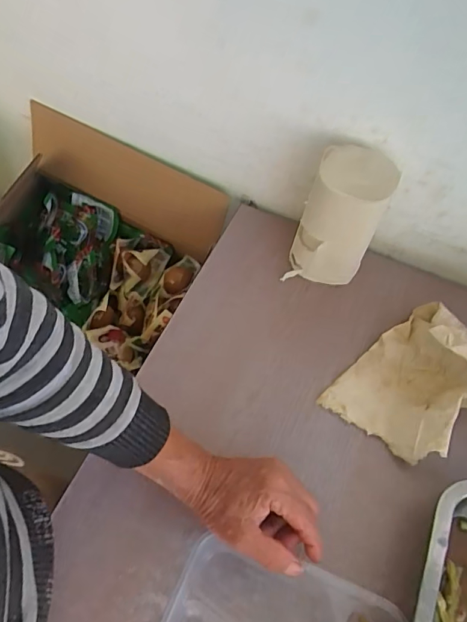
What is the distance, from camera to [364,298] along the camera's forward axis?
0.544 meters

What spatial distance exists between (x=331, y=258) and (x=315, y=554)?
28.8 cm

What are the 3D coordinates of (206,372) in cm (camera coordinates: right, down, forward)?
(-2.8, 6.3, 48.2)

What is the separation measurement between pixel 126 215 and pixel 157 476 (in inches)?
17.81

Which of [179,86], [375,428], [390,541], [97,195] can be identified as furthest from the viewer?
[97,195]

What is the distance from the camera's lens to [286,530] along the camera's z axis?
39.5cm

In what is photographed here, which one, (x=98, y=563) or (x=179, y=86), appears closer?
(x=98, y=563)

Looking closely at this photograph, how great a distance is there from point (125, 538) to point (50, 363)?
7.70 inches

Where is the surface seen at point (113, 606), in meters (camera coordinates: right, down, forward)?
(-0.098, 0.241, 0.382)

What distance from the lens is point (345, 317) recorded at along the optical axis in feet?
1.736

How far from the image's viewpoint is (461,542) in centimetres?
41.6

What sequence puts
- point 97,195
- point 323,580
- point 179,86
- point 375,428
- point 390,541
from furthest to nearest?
point 97,195, point 179,86, point 375,428, point 390,541, point 323,580

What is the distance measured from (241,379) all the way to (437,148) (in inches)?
11.67

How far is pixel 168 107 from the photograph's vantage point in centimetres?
56.9

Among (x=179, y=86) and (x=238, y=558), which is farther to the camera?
(x=179, y=86)

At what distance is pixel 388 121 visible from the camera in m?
0.454

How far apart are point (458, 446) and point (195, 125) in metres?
0.472

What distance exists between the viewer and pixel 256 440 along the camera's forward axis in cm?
45.5

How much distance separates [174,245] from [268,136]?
24.3 cm

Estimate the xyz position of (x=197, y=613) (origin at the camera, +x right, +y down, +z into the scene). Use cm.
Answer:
(-2.9, 24.5, 37.9)

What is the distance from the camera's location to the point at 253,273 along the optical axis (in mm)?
543

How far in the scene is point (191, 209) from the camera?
0.660 metres
